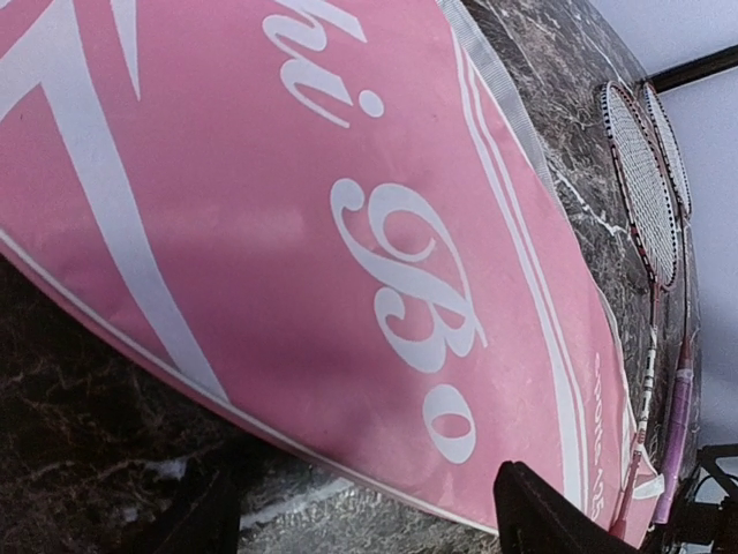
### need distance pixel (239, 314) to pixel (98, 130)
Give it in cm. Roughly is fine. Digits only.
6

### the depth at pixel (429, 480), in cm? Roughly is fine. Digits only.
13

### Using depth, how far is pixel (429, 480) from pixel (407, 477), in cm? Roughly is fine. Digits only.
1

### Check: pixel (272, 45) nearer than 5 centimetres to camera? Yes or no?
no

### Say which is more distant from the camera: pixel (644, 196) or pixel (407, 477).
pixel (644, 196)

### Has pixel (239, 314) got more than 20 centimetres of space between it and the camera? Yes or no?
no

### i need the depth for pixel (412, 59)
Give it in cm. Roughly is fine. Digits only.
15

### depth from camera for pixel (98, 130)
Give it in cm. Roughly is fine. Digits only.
9

